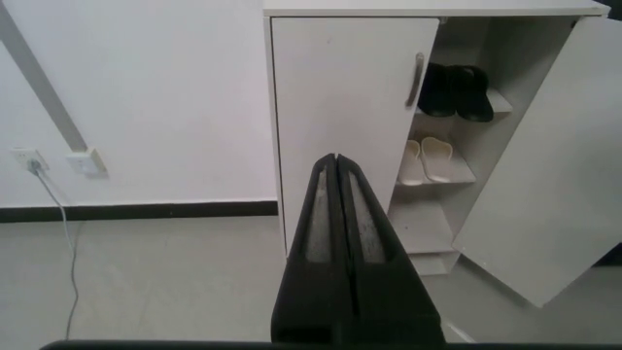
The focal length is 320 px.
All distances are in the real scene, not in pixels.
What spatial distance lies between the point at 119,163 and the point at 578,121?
125.1cm

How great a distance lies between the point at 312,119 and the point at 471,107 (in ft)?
1.226

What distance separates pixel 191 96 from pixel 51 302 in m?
0.812

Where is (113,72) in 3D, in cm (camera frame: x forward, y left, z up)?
(85.4, 52.6, 28.7)

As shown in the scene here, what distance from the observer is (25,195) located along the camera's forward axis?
113.4cm

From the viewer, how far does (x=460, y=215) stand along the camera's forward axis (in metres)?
0.986

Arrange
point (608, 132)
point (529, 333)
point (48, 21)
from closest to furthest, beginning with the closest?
point (608, 132), point (48, 21), point (529, 333)

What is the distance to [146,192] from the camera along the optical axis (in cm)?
115.8

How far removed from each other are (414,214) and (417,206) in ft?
0.124

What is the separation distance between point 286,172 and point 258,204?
1.740 ft

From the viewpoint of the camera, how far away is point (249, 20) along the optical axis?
0.786m

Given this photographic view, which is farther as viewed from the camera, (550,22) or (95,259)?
(95,259)

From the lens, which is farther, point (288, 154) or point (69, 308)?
point (69, 308)

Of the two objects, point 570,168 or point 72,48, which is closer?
point 570,168

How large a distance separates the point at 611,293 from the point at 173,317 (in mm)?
1486

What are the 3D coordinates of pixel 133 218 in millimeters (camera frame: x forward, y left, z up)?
(1230, 678, -152)

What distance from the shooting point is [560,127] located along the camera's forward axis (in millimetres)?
650

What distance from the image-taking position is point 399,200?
1.137 meters

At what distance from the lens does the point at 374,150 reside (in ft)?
2.274

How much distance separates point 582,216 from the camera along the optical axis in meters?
0.694

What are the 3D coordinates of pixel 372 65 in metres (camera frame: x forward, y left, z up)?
(0.560, -0.113, 0.199)

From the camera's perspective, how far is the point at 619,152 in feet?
1.965

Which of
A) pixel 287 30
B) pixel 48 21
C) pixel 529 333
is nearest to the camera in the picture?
pixel 287 30
